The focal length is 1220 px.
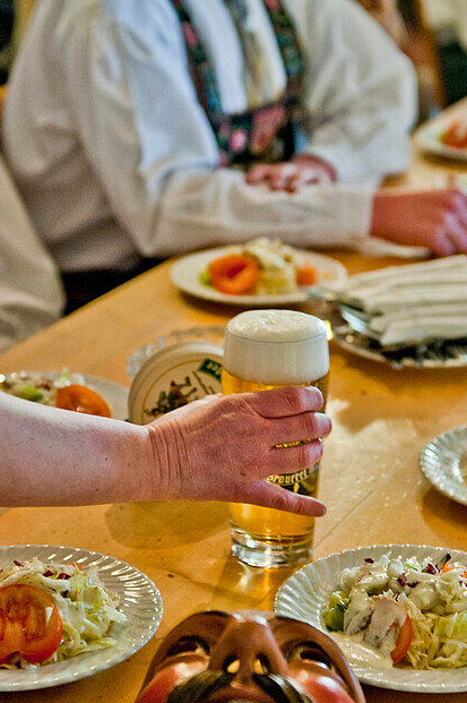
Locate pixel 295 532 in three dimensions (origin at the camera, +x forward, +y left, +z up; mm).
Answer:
(1324, -67, -195)

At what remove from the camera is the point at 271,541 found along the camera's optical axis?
4.35 ft

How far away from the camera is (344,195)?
2.41 metres

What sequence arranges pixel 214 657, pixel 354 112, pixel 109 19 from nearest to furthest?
pixel 214 657 → pixel 109 19 → pixel 354 112

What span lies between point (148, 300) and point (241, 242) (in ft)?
1.16

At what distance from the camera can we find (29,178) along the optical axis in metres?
2.91

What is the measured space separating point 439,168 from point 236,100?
1.74 ft

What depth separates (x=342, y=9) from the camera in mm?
3270

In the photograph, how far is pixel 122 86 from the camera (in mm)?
2653

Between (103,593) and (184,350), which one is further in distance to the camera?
(184,350)

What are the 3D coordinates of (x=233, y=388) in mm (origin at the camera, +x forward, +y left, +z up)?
(1304, 0, -40)

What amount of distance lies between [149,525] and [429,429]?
439 millimetres

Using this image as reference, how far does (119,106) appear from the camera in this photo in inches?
104

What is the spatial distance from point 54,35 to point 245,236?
76 centimetres

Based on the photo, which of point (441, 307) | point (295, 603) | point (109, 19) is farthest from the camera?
point (109, 19)

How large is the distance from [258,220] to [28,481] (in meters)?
1.44

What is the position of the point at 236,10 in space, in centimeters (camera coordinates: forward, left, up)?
(299, -1, 84)

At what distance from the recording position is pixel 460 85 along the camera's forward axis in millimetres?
6161

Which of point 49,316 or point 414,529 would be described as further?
point 49,316

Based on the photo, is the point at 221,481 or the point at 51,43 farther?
the point at 51,43

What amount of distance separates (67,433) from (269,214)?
139 centimetres

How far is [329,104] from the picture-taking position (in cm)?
325

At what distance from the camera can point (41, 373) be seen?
67.9 inches
